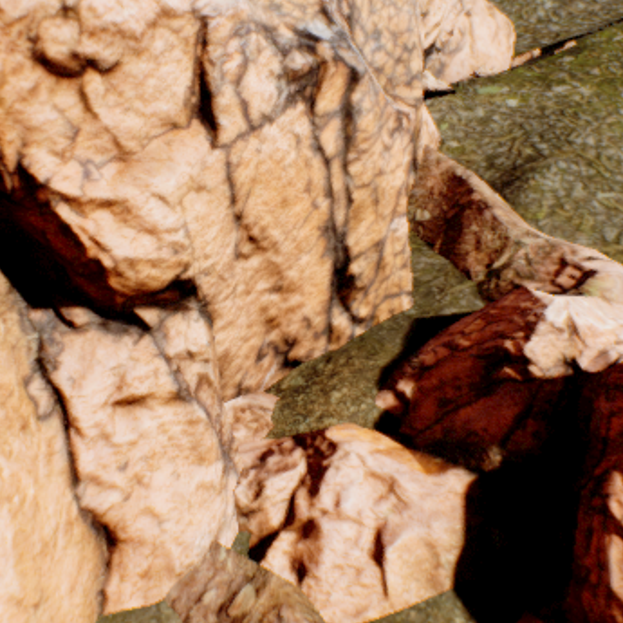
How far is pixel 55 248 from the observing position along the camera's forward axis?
13883 millimetres

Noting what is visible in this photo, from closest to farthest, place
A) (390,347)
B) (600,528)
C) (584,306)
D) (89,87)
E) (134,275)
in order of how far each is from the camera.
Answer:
1. (89,87)
2. (134,275)
3. (600,528)
4. (584,306)
5. (390,347)

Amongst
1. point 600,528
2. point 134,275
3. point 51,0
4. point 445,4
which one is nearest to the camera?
point 51,0

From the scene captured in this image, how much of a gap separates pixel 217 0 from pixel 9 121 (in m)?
6.43

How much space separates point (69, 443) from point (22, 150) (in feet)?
25.2

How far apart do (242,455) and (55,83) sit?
11736 mm

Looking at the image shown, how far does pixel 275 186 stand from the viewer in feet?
54.5

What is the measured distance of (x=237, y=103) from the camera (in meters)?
15.0

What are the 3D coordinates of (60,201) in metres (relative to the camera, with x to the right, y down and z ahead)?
(-6.05, -2.66, 13.07)

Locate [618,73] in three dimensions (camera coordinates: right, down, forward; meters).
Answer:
(20.00, -15.95, 39.42)

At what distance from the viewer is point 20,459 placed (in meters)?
13.7

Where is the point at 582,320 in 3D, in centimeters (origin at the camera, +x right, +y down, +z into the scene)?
(892, 17, 2068)

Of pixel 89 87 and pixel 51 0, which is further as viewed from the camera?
pixel 89 87

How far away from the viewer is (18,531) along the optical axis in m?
13.1

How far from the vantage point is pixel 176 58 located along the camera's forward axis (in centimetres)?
1390

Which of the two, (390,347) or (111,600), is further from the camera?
(390,347)

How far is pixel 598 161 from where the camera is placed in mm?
32116

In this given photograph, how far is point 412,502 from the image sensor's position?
1749 cm

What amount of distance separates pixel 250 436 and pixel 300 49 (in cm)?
1228

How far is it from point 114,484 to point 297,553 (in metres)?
5.27

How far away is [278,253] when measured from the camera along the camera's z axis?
719 inches

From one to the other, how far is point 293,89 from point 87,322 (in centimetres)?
870
